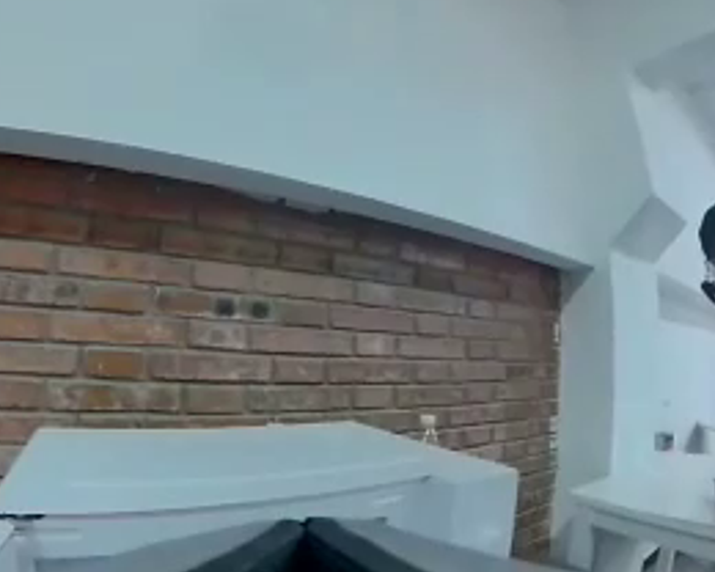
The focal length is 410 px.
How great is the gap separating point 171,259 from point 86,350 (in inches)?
9.00

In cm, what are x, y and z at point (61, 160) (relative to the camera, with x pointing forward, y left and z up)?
(63.6, 52.9, 24.0)

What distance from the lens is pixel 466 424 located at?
3.574 feet

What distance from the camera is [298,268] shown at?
34.55 inches

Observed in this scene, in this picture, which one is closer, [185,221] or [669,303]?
[185,221]

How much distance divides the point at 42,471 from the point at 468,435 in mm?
1042

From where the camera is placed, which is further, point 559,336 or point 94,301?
point 559,336

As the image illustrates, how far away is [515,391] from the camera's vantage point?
4.024 ft

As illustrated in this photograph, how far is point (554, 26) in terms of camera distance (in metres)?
1.47

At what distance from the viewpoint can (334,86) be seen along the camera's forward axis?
828mm

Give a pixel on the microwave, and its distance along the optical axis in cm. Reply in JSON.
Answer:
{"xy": [226, 466], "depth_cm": 33.6}

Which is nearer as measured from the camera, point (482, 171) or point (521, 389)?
point (482, 171)

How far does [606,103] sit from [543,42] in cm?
31.7

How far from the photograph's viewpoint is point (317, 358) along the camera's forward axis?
0.87 m

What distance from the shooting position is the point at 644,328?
136.3 cm

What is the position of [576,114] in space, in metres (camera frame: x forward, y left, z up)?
(1.417, -0.805, 0.636)

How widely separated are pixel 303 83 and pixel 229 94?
0.531 ft

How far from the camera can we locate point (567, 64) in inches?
57.63
